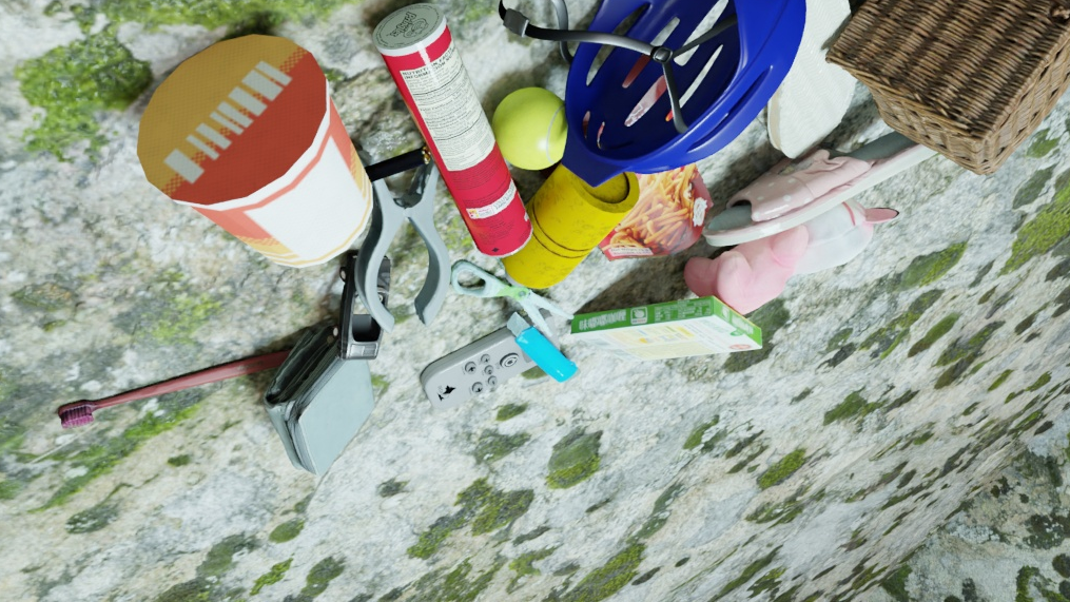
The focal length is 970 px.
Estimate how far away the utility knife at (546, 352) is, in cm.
101.2
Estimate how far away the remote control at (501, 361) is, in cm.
101.4
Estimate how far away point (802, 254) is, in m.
1.006
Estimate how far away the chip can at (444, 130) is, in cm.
73.0
